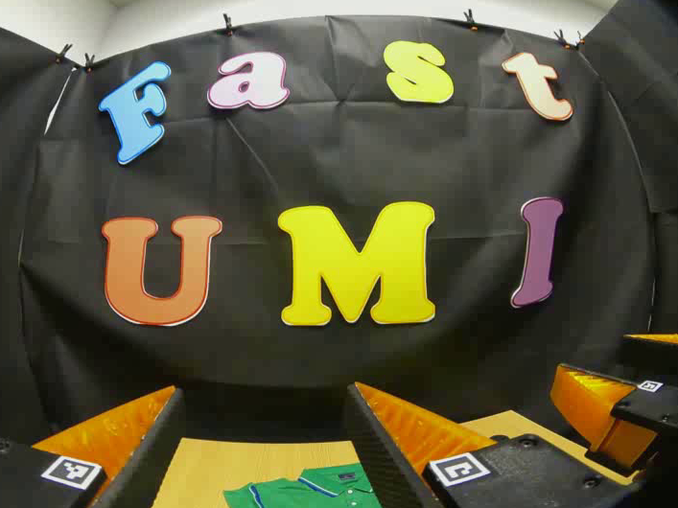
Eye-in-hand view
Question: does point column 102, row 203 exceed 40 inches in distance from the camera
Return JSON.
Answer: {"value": false}

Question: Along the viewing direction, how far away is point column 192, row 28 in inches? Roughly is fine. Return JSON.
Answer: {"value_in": 27}

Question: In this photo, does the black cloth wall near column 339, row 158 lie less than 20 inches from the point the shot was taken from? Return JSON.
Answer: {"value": false}

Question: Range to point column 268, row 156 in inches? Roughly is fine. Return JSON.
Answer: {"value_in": 27}

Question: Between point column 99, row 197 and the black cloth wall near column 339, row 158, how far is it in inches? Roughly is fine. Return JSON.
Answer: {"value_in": 25}

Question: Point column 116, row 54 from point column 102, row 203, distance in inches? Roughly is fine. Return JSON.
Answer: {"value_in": 27}

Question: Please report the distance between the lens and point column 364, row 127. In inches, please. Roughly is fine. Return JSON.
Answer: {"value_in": 27}

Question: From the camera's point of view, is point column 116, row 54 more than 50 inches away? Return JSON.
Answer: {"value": false}

